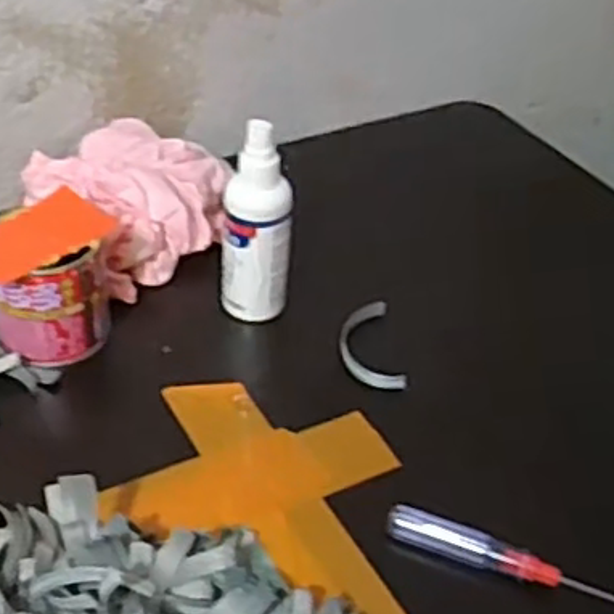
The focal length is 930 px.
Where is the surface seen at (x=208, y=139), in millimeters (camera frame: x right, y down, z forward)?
(-76, -129, 703)

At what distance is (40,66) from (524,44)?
44.1 cm

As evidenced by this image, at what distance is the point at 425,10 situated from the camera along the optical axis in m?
0.754

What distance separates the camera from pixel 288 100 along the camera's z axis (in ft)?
2.404

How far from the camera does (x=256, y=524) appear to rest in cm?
47.2

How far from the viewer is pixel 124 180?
58.6cm

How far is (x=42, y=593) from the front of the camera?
1.318 ft

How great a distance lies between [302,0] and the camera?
2.253 feet

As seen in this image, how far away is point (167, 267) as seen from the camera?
60.2cm

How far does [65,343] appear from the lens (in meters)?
0.531

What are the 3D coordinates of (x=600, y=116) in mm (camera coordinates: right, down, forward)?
(290, -190, 921)

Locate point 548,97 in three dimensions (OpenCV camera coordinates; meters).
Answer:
(0.228, -0.199, 0.874)

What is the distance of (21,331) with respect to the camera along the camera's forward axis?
0.540 m

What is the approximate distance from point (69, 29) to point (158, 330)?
20.7 cm

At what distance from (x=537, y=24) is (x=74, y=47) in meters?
0.431

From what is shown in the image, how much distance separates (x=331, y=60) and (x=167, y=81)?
0.474 ft
